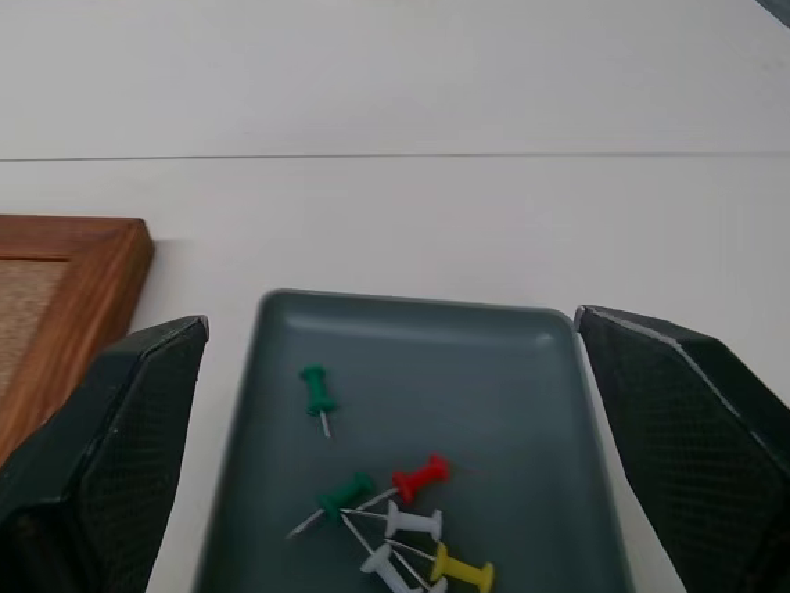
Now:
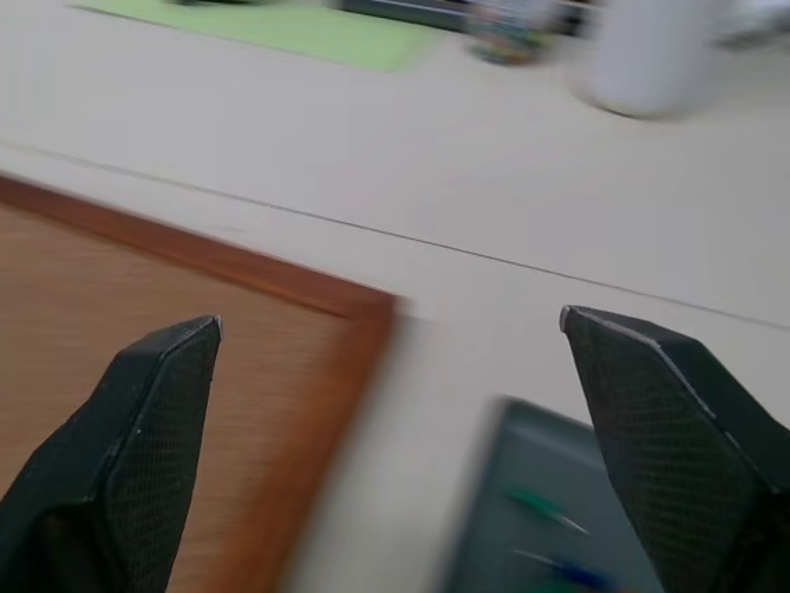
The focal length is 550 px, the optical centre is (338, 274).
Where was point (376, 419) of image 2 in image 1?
hidden
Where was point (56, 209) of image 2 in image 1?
out of view
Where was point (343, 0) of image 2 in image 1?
out of view
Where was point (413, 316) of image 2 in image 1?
[162, 238]
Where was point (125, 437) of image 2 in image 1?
on the gripper
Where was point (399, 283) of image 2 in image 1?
[142, 207]
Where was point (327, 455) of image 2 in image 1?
hidden
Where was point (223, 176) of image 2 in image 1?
out of view
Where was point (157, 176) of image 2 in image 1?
out of view
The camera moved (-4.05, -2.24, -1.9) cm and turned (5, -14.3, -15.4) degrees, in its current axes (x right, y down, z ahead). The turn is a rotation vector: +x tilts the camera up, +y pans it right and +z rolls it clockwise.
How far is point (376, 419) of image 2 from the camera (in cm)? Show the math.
Same point in image 1: hidden, so can't triangulate
Estimated depth ≈ 19.1 cm
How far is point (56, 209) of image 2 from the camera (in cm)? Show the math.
Same point in image 1: out of view, so can't triangulate
Estimated depth ≈ 25.1 cm
